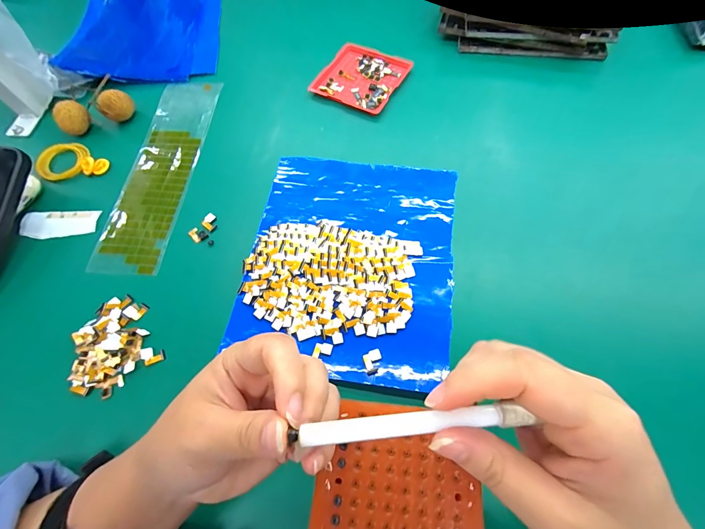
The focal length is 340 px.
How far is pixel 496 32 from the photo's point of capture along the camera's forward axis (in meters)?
0.428

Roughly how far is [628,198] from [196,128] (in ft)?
1.614

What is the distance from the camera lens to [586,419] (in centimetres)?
12.1

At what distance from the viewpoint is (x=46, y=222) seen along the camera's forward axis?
14.17 inches

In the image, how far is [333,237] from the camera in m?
0.338

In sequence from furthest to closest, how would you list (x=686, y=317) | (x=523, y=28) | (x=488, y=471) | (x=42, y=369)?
(x=523, y=28) → (x=42, y=369) → (x=686, y=317) → (x=488, y=471)

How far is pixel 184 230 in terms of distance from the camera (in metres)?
0.352

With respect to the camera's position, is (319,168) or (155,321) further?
(319,168)

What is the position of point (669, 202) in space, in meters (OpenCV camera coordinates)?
(0.325, -0.064, 0.349)

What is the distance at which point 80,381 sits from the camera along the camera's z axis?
28.6cm

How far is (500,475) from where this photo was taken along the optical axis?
0.130m

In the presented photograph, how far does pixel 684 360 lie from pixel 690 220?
0.502 feet

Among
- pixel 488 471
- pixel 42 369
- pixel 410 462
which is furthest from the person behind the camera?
pixel 42 369

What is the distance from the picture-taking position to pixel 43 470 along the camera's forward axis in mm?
224

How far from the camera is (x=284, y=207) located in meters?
0.361

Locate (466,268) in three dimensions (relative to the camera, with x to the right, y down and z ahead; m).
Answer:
(0.107, 0.004, 0.320)

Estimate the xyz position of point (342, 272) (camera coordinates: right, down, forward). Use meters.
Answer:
(-0.009, 0.007, 0.321)

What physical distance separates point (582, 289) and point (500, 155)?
6.47 inches

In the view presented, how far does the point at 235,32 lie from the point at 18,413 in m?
0.543

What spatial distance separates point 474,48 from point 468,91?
73 millimetres

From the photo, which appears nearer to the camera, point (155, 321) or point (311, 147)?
point (155, 321)

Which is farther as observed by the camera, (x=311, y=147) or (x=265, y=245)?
(x=311, y=147)

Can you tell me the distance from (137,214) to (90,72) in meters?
0.213
